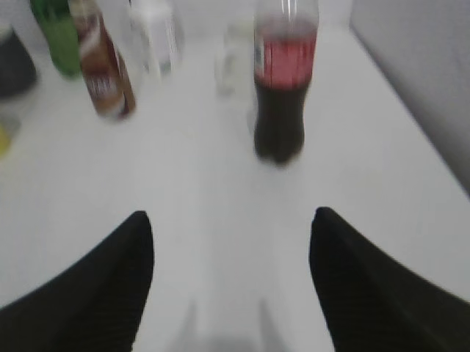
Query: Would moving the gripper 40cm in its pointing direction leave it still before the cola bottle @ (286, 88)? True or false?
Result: false
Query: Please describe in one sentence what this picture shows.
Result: The picture is a blurry view of a white surface with several bottles and other containers towards the far side, including a dark bottle with a red label, while two dark gripper fingers extend in from the bottom edge.
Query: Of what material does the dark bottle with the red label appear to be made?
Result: Clear plastic
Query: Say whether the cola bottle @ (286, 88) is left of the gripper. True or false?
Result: false
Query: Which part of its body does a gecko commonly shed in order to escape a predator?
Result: Its tail
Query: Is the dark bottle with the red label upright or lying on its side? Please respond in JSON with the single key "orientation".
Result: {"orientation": "upright"}
